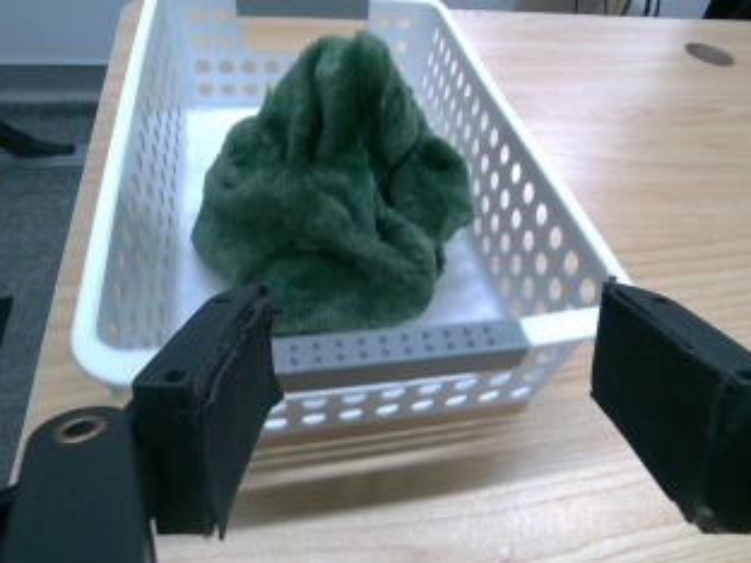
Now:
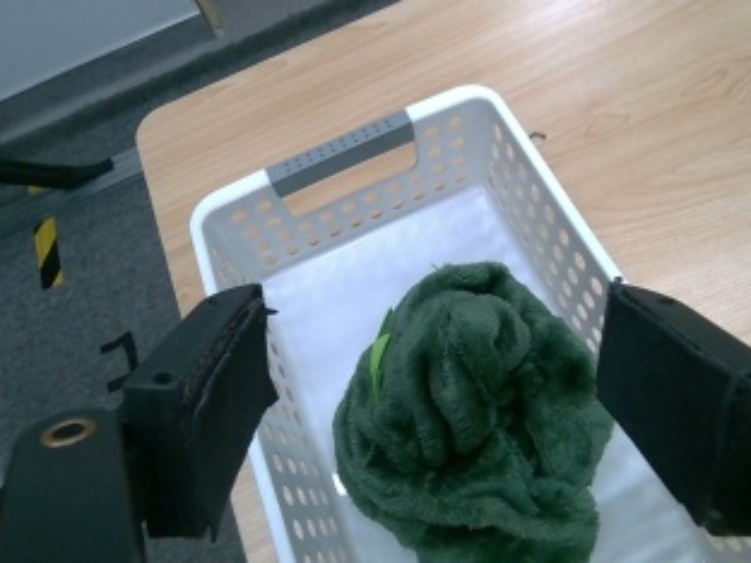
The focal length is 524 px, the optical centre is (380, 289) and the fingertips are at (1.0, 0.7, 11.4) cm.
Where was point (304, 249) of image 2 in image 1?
[238, 94]
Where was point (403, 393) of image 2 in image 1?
[289, 96]
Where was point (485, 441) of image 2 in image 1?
[348, 146]
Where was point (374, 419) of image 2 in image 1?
[252, 123]
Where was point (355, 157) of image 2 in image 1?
[315, 8]
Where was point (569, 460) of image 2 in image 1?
[421, 221]
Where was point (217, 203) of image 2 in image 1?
out of view
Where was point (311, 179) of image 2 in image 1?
[273, 11]
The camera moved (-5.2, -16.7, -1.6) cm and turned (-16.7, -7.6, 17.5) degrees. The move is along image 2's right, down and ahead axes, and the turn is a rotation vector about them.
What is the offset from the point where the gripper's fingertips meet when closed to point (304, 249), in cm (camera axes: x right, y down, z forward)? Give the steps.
In image 1: (238, 94)
Lens distortion: small
Corrected for the turn = (238, 94) rotated by (16.7, 7.6, -17.5) degrees = (212, -41)
Parallax in y = -41 - 249 = -290 px
Pixels from centre = -41 - 289 = -330 px
Depth = (focal length * move down - pixels from centre * move ahead) / parallax = (524 * (-16.7) - (-330) * (-1.6)) / (-290) = (-8750.8 - 528) / (-290) = -9278.8 / (-290) = 32.0 cm
Right of the camera = (x - centre x) * depth / focal length = (304 - 380) * 32.0 / 524 = -4.6 cm
Down from the camera = (y - centre y) * depth / focal length = (249 - 289) * 32.0 / 524 = -2.4 cm
Offset = (right, down, depth) - fingertips = (-4.6, -2.4, 32.0) - (1.0, 0.7, 11.4) = (-5.6, -3.1, 20.6) cm
Is that point where the fingertips would close? no
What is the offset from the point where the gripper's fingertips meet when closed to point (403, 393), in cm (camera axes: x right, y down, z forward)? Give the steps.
In image 1: (289, 96)
Lens distortion: small
Corrected for the turn = (289, 96) rotated by (16.7, 7.6, -17.5) degrees = (264, -61)
Parallax in y = -61 - 393 = -454 px
Pixels from centre = -61 - 289 = -350 px
Depth = (focal length * move down - pixels from centre * move ahead) / parallax = (524 * (-16.7) - (-350) * (-1.6)) / (-454) = (-8750.8 - 560) / (-454) = -9310.8 / (-454) = 20.5 cm
Right of the camera = (x - centre x) * depth / focal length = (403 - 380) * 20.5 / 524 = 0.9 cm
Down from the camera = (y - centre y) * depth / focal length = (393 - 289) * 20.5 / 524 = 4.1 cm
Offset = (right, down, depth) - fingertips = (0.9, 4.1, 20.5) - (1.0, 0.7, 11.4) = (-0.1, 3.4, 9.1) cm
Is that point where the fingertips would close? no
